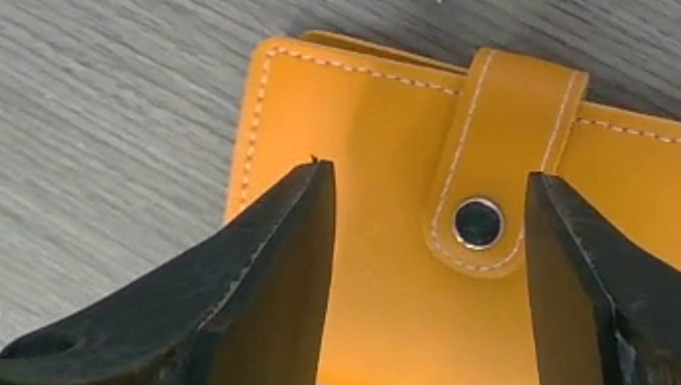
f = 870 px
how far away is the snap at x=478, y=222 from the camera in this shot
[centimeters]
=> 16 cm
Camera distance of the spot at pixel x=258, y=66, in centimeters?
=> 17 cm
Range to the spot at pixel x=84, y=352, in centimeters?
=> 8 cm
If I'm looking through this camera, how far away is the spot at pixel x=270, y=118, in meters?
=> 0.18 m
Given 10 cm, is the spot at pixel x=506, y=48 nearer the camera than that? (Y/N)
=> N
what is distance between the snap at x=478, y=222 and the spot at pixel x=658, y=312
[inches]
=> 3 in
